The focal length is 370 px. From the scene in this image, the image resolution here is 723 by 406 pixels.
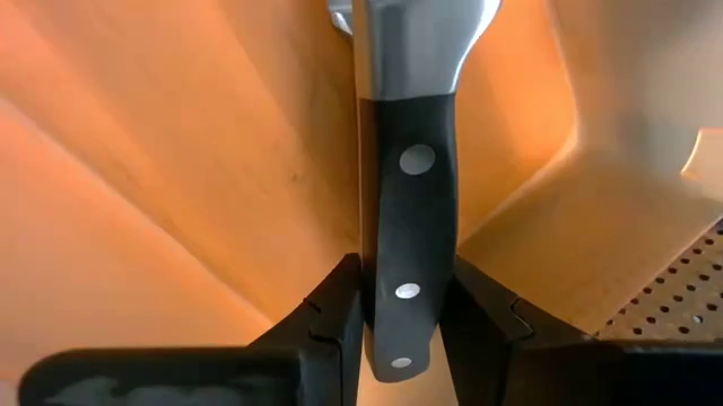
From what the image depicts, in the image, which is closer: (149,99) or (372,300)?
(372,300)

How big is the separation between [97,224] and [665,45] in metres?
0.206

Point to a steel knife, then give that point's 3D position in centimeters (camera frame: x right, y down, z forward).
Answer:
(414, 193), at (0.8, -0.2, 6.9)

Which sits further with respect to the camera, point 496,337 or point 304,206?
point 304,206

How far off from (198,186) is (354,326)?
0.077 meters

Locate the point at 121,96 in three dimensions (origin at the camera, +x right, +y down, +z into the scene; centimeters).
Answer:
(-7.2, -3.1, 10.5)

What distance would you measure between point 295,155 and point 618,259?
12.4 cm

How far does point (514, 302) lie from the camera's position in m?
0.073

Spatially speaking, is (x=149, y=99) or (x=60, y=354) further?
(x=149, y=99)

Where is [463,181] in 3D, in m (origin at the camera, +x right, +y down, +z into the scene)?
(0.042, -0.010, 0.161)

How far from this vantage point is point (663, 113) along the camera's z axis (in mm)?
145

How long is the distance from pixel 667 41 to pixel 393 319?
14.2cm

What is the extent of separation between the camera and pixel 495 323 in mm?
65

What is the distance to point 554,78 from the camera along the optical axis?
0.529 ft

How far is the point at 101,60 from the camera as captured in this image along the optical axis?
0.330 feet

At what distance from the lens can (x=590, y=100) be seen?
0.538ft

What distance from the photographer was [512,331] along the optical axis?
62 mm

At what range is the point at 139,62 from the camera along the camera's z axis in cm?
10.4
